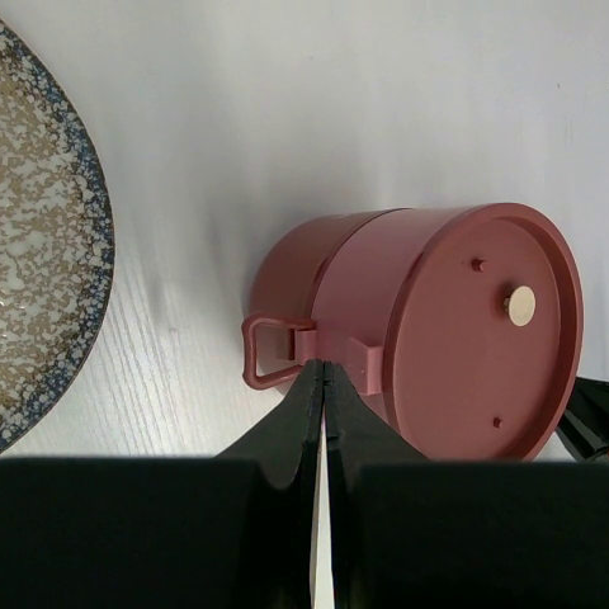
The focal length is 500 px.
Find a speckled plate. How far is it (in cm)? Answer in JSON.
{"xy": [19, 241], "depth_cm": 25.9}
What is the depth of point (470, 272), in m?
0.237
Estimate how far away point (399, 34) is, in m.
0.393
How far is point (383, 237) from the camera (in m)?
0.246
